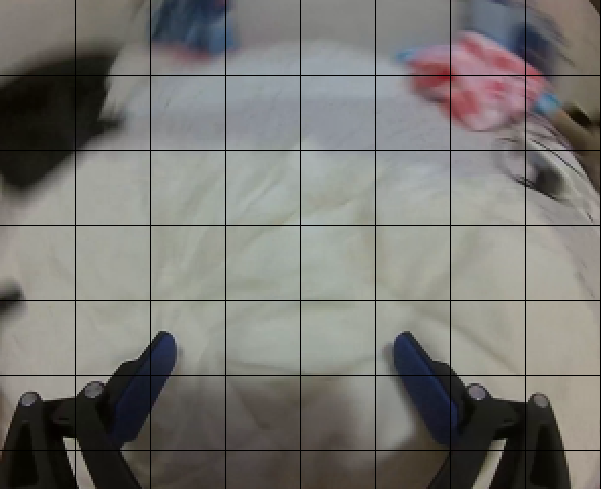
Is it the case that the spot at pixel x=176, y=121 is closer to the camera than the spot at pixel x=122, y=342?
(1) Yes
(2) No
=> 2
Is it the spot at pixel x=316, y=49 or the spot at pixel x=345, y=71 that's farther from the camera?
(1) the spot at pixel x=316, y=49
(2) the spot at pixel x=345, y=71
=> 1
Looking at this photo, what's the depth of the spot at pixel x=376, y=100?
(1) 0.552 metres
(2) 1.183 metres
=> 1
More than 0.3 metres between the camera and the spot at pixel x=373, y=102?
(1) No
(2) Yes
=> 2
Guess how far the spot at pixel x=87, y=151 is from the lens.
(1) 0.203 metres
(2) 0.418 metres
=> 2
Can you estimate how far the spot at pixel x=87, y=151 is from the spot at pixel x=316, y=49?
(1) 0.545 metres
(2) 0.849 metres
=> 2
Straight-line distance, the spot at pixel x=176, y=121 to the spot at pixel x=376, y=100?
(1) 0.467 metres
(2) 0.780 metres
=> 1
